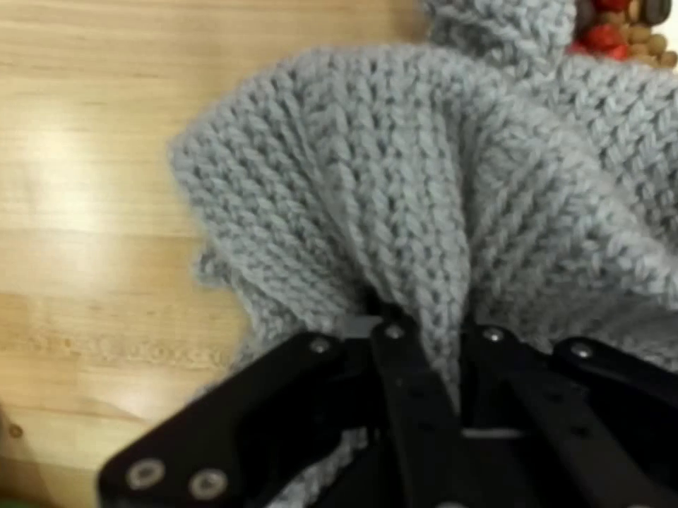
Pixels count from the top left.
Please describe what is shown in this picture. A black robotic gripper is grasping a gray knitted fabric above a light wooden surface, with some small red, brown and dark items visible in the upper right corner.
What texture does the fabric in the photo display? The fabric displays a chunky knitted texture with rows of interlocking stitches.
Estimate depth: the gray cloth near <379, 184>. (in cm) 12.8cm
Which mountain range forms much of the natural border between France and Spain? The Pyrenees
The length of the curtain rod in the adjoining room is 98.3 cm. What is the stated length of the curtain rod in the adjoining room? 98.3 cm
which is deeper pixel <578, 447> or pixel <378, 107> Pixel <378, 107>
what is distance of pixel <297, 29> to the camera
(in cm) 15.6cm
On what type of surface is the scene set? The scene is set on a light-colored wooden surface.
